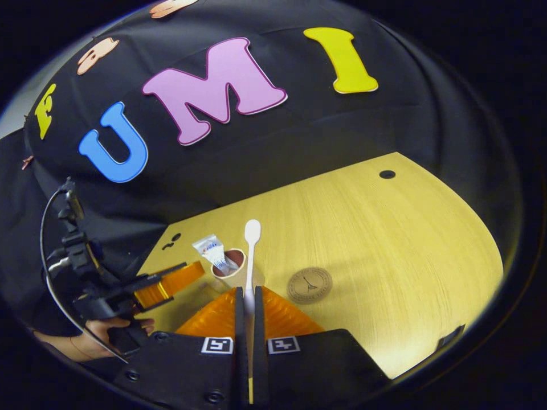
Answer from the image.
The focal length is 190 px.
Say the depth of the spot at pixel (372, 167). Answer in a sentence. The estimated depth of the spot at pixel (372, 167) from the camera is 0.551 m.
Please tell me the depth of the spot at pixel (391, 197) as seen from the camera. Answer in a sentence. The distance between the lens and the spot at pixel (391, 197) is 0.411 m.
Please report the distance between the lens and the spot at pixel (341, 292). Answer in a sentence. Relative to the camera, the spot at pixel (341, 292) sits at a depth of 0.275 m.
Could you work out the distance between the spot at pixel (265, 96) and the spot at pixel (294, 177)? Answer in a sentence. Measured point to point, the spot at pixel (265, 96) and the spot at pixel (294, 177) are 0.326 m apart.
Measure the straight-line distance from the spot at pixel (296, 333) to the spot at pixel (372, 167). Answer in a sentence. The actual distance between the spot at pixel (296, 333) and the spot at pixel (372, 167) is close to 0.622 m.
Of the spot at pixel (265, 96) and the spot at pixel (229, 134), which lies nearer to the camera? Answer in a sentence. Weighing the spot at pixel (265, 96) against the spot at pixel (229, 134) for camera distance, the nearer is the spot at pixel (265, 96).
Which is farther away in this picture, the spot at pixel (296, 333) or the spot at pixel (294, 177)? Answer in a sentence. As for the spot at pixel (296, 333) and the spot at pixel (294, 177), the farther away is the spot at pixel (294, 177).
